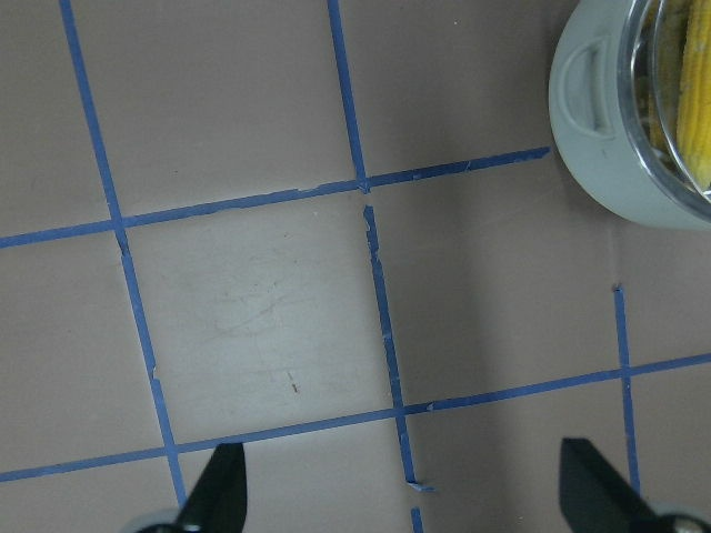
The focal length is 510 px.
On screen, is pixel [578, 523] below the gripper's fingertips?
Yes.
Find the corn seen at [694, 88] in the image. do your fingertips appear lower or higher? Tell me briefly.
In the image, the fingertips appear lower than the corn seen at [694, 88].
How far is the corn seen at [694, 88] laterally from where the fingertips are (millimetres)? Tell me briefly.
231 mm to the right, roughly.
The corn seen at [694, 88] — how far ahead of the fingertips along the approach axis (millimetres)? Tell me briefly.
It's 226 mm.
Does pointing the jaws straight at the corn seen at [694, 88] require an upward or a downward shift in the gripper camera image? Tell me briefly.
Needs to go up.
